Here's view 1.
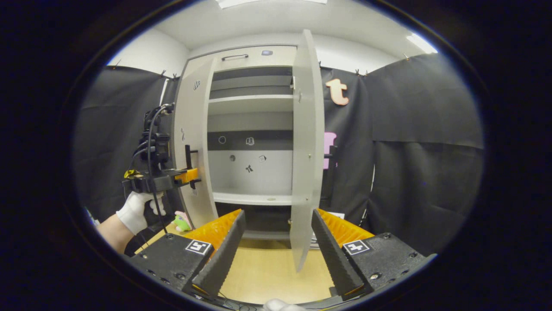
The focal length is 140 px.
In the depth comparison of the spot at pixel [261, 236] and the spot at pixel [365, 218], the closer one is the spot at pixel [261, 236].
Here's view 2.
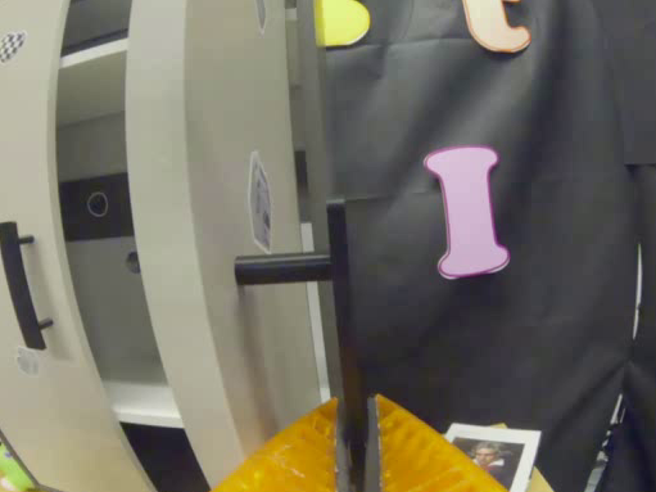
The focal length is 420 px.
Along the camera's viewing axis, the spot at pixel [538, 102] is sixty-nine centimetres out.
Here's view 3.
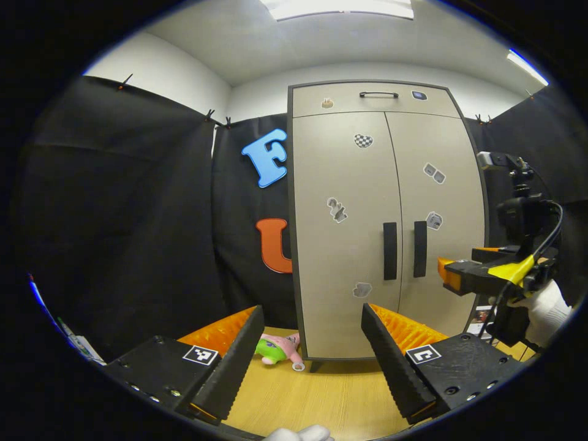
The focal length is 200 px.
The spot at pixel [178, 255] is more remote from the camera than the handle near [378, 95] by twenty-eight centimetres.
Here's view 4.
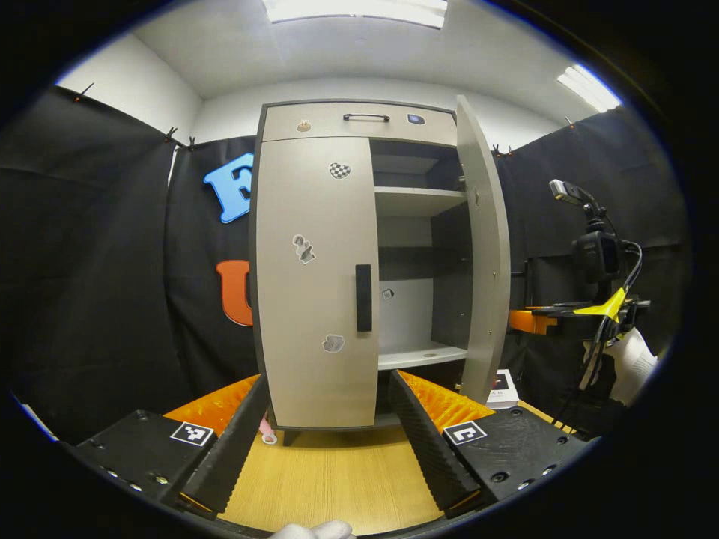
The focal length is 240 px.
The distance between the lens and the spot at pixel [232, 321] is eighty-three centimetres.
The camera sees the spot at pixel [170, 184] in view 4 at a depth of seventy-two centimetres.
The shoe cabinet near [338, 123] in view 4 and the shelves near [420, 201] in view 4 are thirty-one centimetres apart.
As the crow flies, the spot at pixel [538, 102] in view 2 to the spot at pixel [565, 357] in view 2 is fifty-eight centimetres.
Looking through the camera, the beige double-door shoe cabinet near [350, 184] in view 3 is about forty-three centimetres away.
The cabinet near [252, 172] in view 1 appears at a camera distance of eighty-seven centimetres.
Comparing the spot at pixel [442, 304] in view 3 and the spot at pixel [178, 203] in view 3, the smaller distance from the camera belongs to the spot at pixel [442, 304] in view 3.
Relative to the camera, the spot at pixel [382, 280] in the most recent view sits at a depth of seventy-six centimetres.
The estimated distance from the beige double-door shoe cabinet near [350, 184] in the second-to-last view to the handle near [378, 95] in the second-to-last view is thirty-four centimetres.
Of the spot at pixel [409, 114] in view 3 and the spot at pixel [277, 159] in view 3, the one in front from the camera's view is the spot at pixel [409, 114] in view 3.
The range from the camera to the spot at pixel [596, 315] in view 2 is seventy-three centimetres.
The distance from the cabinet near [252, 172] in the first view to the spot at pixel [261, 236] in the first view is forty-four centimetres.
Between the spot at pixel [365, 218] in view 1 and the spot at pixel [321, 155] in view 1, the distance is one hundred twenty-eight centimetres.
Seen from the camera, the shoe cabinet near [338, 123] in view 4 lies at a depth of forty-seven centimetres.
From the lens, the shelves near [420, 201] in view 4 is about fifty-eight centimetres away.
